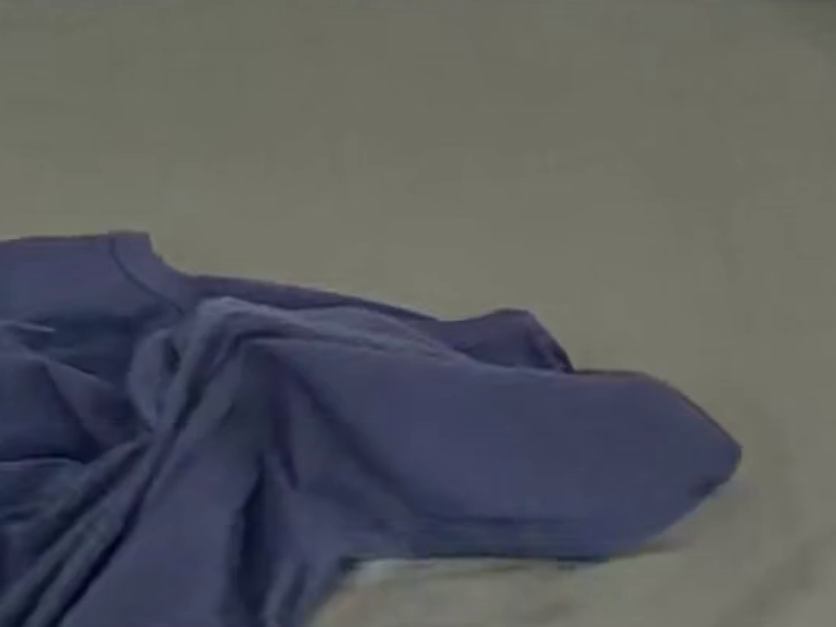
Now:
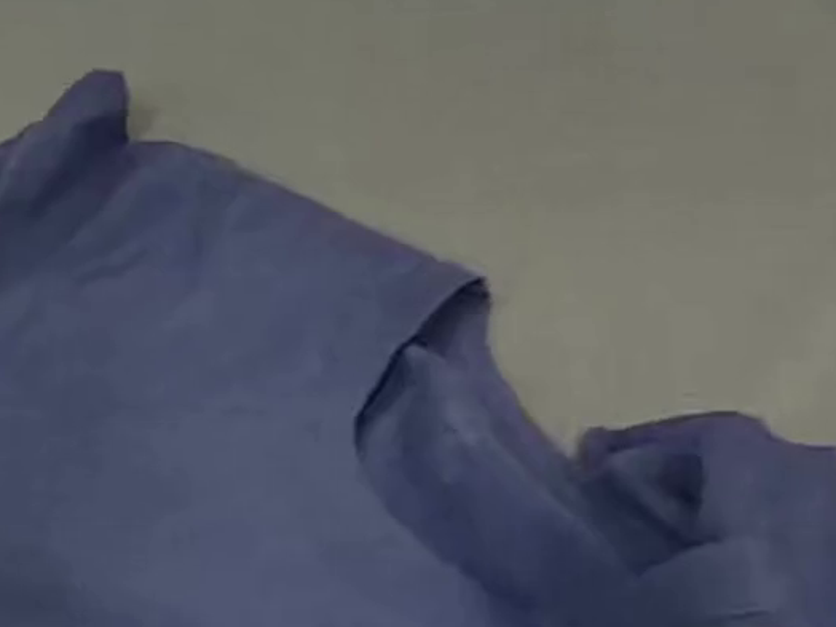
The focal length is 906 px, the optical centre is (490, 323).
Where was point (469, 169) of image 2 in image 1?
[613, 347]
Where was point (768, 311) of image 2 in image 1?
out of view
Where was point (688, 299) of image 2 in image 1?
out of view
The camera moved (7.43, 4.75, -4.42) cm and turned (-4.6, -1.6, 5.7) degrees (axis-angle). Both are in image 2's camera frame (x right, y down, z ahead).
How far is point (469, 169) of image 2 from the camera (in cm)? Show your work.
In image 1: (613, 347)
Lens distortion: small
Without the rotation = (613, 347) rotated by (4.6, 1.6, -5.7) degrees = (637, 261)
Disparity in x = 637 - 469 = 168 px
Pixels from centre = 637 - 490 = 147 px
Depth = (focal length * move right - pixels from centre * move ahead) / disparity = (906 * 7.43 - 147 * (-4.42)) / 168 = (6731.58 - (-649.74)) / 168 = 7381.32 / 168 = 43.9 cm
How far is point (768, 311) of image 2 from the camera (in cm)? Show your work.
In image 1: out of view, so can't triangulate
Depth by eye: about 35.1 cm
